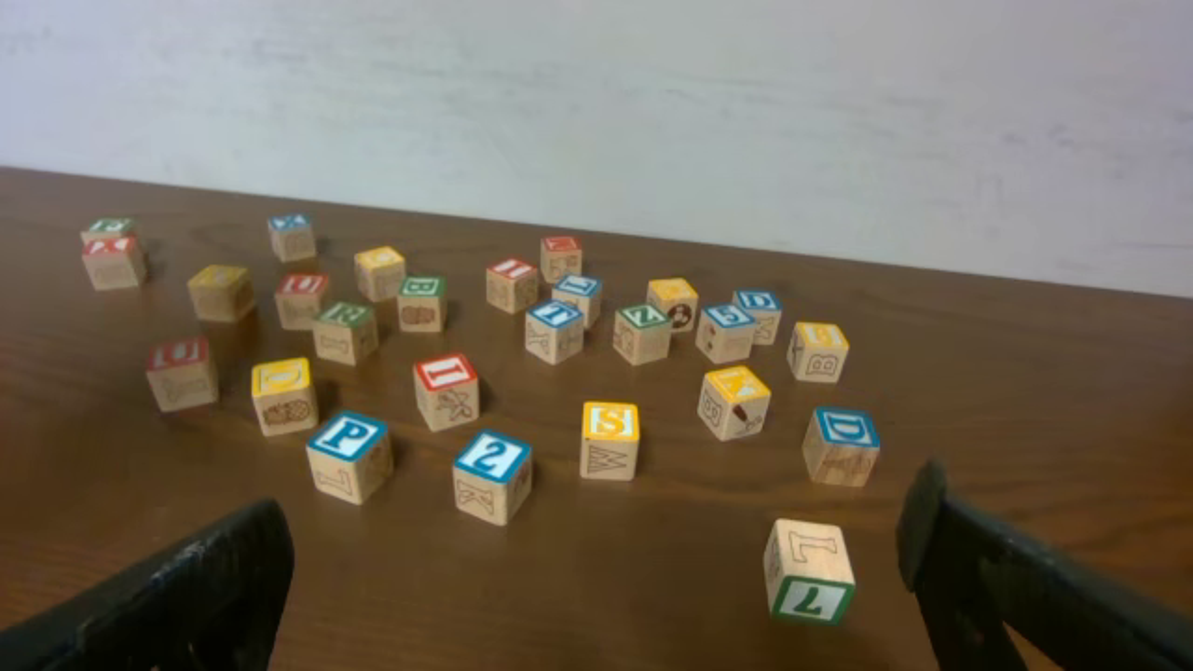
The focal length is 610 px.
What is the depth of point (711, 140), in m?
0.56
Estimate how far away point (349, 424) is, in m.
0.31
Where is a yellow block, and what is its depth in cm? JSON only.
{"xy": [284, 375], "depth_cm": 34.0}
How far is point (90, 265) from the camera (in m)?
0.46
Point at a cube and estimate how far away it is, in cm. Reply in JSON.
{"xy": [806, 560], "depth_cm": 25.8}
